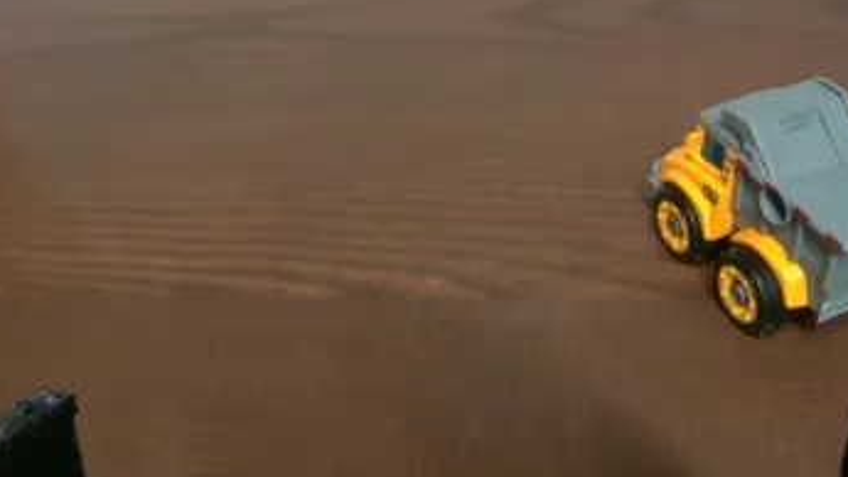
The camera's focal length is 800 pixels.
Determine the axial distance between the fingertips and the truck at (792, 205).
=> About 16.1 cm along the axis.
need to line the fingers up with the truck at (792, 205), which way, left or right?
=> Right, as far as I can tell.
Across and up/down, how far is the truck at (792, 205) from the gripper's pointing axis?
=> Move 11.5 cm to the right and 6.0 cm down.
